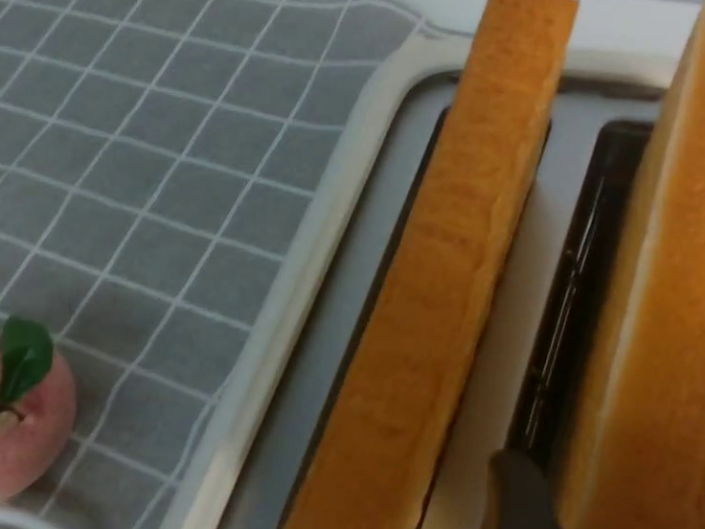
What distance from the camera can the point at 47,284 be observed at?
450mm

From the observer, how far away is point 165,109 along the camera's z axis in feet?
1.636

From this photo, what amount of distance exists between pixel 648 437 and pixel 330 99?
1.203ft

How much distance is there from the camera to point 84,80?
1.741 ft

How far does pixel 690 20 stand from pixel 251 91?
22.9 centimetres

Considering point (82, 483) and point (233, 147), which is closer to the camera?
point (82, 483)

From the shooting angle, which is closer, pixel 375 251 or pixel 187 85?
pixel 375 251

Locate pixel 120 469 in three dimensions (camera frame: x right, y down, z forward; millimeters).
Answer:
(-103, 91, 381)

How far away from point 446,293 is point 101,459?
0.926 ft

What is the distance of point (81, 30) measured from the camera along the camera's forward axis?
557 mm

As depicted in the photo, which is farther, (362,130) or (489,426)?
(362,130)

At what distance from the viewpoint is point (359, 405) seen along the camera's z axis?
140 mm

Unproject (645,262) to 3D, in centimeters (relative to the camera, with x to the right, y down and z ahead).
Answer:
(4.7, 0.0, 14.0)

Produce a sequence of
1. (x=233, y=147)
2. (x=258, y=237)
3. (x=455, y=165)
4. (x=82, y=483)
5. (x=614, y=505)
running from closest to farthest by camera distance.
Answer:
(x=614, y=505)
(x=455, y=165)
(x=82, y=483)
(x=258, y=237)
(x=233, y=147)

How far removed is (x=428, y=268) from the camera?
0.153 meters

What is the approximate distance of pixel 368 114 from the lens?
239mm

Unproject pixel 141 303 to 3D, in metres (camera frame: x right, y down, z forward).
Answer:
(-0.105, 0.019, 0.429)

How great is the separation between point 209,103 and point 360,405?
1.242 ft

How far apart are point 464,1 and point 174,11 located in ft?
0.596

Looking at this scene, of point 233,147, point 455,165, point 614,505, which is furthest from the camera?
point 233,147

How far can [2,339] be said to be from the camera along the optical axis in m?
0.363

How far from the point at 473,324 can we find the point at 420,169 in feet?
0.292

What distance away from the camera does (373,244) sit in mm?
220
